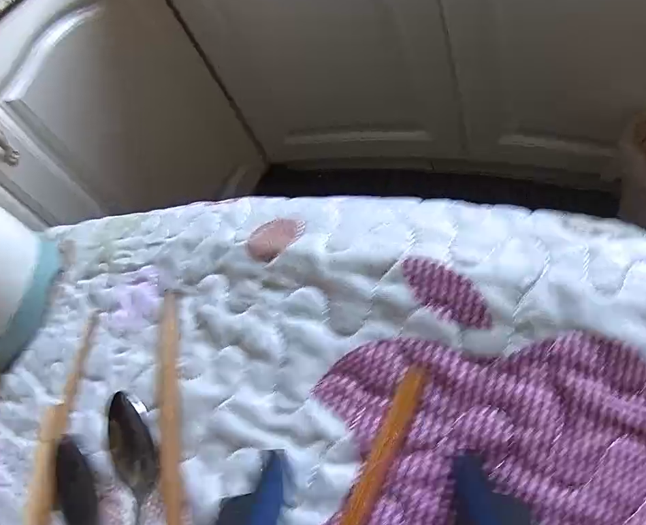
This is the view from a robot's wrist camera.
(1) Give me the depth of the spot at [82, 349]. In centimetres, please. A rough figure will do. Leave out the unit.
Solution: 20
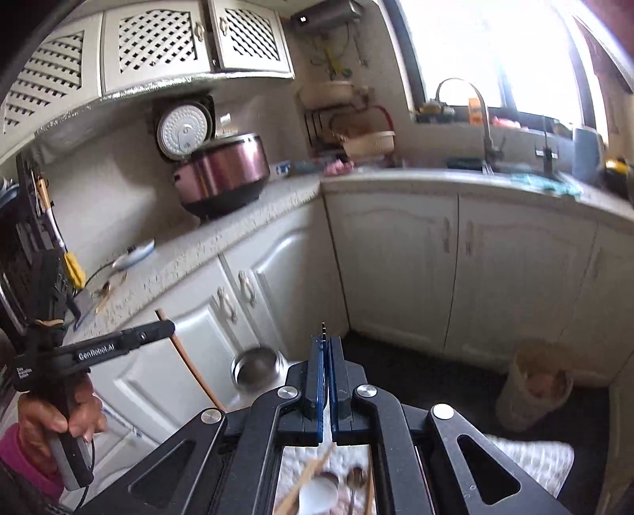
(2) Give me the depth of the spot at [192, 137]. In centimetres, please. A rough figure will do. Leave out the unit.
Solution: 70
